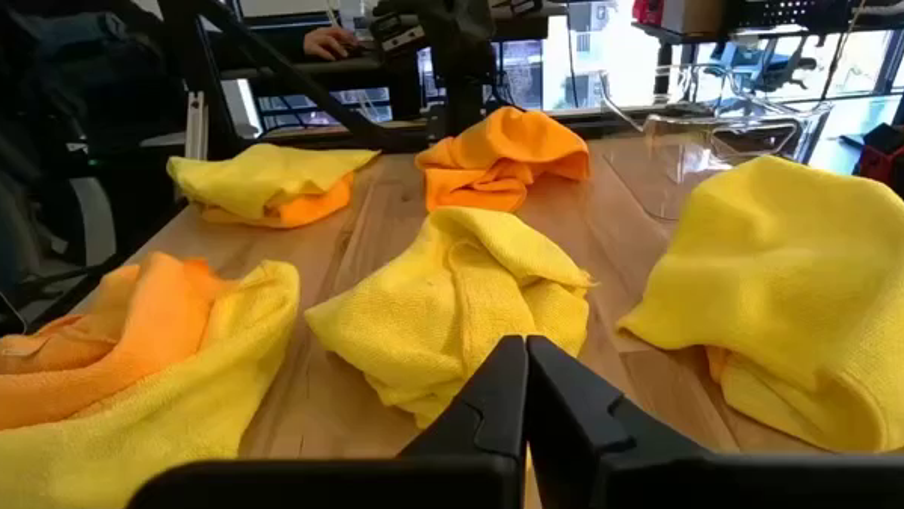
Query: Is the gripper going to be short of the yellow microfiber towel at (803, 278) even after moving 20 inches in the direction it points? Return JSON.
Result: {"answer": false}
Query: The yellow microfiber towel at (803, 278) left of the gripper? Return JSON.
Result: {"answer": false}
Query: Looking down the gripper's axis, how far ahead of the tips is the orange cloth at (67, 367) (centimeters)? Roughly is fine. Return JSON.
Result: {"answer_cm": 13}
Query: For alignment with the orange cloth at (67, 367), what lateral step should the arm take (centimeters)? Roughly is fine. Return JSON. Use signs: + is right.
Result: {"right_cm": -23}
